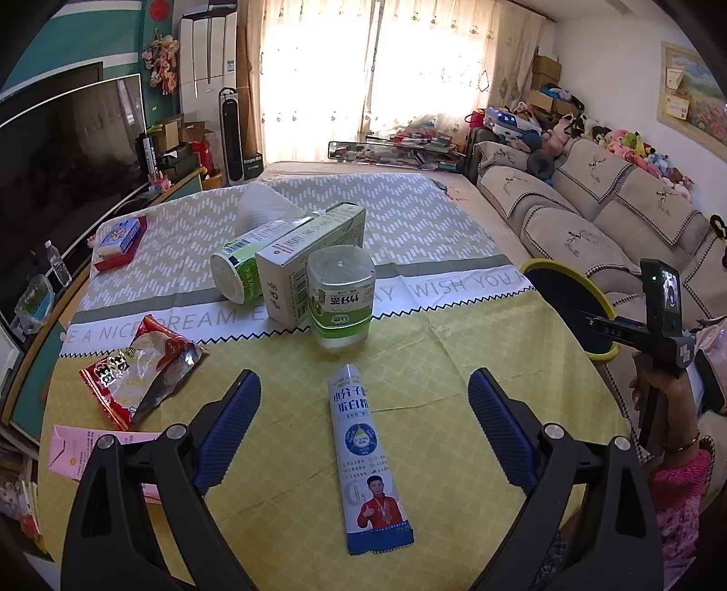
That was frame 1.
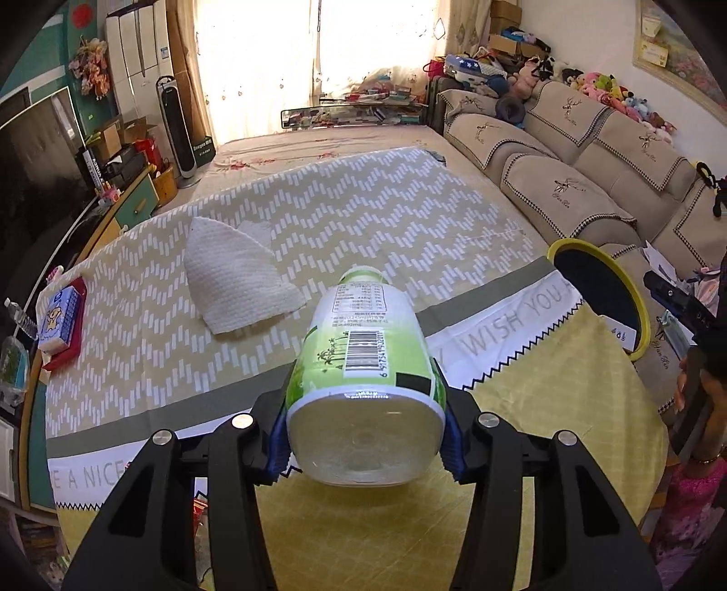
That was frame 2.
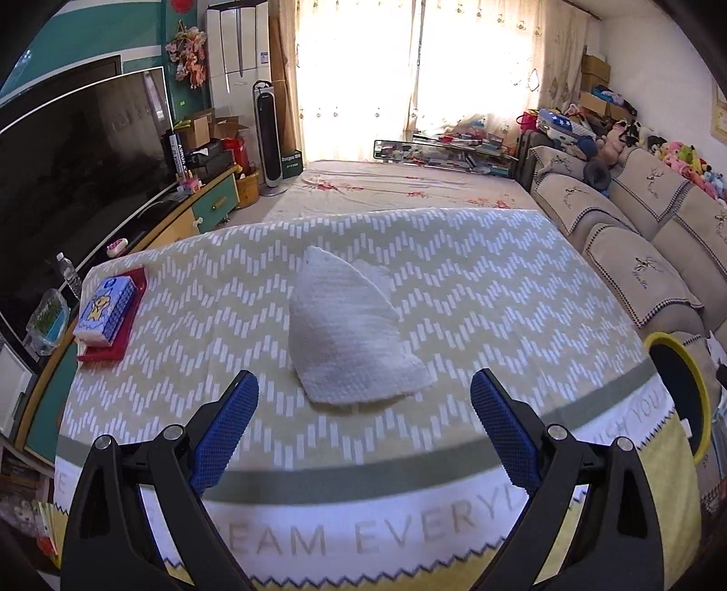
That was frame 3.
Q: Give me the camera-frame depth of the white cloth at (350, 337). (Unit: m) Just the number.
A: 0.15
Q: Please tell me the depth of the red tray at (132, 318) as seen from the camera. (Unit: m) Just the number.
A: 0.21
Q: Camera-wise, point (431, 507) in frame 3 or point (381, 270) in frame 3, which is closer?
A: point (431, 507) in frame 3
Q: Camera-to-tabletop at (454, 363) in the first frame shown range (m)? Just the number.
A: 0.22
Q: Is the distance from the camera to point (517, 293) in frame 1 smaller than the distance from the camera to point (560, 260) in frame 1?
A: yes
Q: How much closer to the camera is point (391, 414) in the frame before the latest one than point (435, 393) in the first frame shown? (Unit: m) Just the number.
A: 0.13
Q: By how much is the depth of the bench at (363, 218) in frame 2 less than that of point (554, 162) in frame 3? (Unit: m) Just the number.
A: 1.15
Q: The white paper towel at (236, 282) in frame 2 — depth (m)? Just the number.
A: 0.20
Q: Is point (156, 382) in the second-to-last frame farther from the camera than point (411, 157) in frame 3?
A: no
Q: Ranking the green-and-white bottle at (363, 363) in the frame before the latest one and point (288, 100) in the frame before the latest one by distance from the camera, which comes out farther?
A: point (288, 100) in the frame before the latest one
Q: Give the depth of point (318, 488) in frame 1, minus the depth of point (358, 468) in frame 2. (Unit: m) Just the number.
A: 0.07
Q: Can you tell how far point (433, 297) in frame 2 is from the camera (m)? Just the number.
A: 0.23
